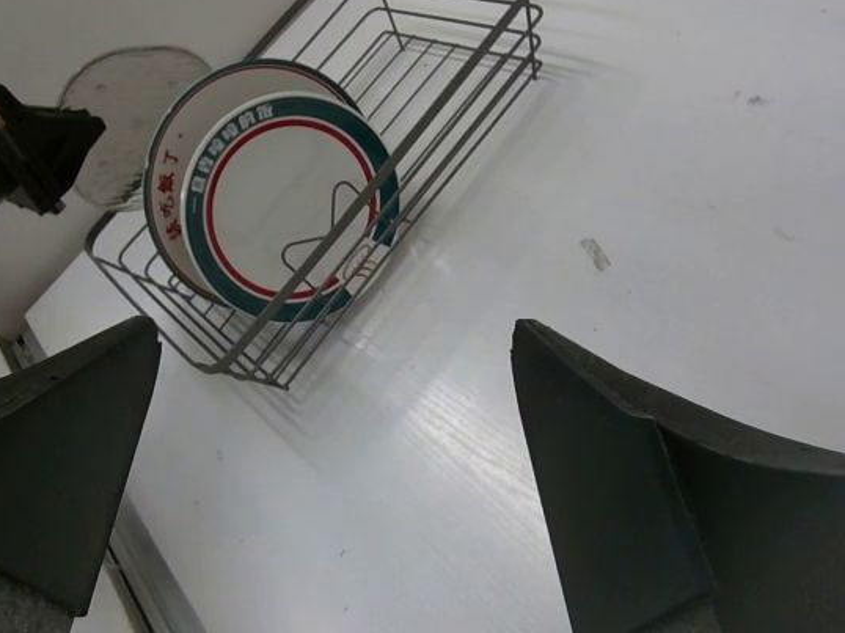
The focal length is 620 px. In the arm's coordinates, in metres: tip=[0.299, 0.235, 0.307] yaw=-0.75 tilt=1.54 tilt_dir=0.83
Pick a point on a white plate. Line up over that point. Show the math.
White plate: at (236, 84)
Going straight down, the gripper lands at: (574, 564)
Gap right in the picture ~ -0.141 m
Gap up in the picture ~ 0.298 m
Picture right, in the arm's axes = (cos(yaw), sin(yaw)) = (cos(-0.75), sin(-0.75)) = (0.732, -0.682)
Picture up, in the arm's axes = (-sin(yaw), cos(yaw)) = (0.682, 0.732)
Move = gap right * picture right + gap up * picture up = -0.141 * (0.732, -0.682) + 0.298 * (0.682, 0.732) = (0.100, 0.314) m
New position = tip + move = (0.299, 0.235) + (0.100, 0.314) = (0.399, 0.549) m
Distance to move = sqrt(0.100**2 + 0.314**2) = 0.330 m
Lined up before the move (within 0.02 m)? 0.330 >= 0.02, so no
